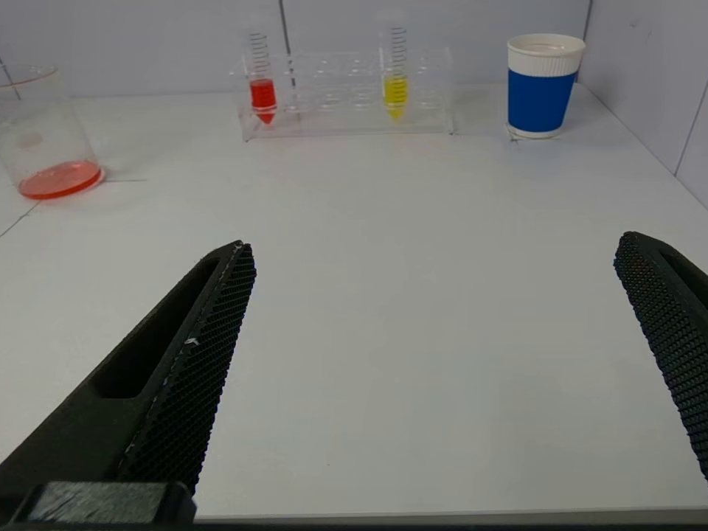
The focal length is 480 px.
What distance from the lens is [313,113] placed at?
1.809ft

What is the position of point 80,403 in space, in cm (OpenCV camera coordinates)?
(-4.3, 2.2, 8.0)

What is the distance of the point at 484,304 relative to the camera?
12.17 inches

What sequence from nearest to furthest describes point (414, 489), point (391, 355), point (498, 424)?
point (414, 489) → point (498, 424) → point (391, 355)

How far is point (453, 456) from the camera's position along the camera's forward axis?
22.7 centimetres

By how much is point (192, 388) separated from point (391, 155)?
435mm

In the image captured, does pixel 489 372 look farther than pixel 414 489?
Yes

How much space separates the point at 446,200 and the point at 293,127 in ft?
0.76

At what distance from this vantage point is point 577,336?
0.918ft

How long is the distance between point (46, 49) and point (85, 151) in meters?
0.32

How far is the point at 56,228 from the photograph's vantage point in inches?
17.06

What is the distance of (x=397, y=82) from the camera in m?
0.51

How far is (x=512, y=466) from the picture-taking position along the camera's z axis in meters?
0.22

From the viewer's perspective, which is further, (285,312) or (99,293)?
(99,293)

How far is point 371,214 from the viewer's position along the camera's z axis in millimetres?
409

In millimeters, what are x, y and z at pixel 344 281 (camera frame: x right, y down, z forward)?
(-6, 11, 342)

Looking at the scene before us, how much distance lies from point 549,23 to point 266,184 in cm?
44.3

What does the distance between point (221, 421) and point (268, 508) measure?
0.06 metres

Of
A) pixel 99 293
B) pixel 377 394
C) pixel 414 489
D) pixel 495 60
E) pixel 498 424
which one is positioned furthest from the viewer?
pixel 495 60

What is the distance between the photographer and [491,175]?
1.470 feet

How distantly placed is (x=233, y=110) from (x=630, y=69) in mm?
477

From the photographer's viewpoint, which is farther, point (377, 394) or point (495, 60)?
point (495, 60)

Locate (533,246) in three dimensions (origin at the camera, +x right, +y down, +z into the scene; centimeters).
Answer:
(13.7, -1.4, 35.4)
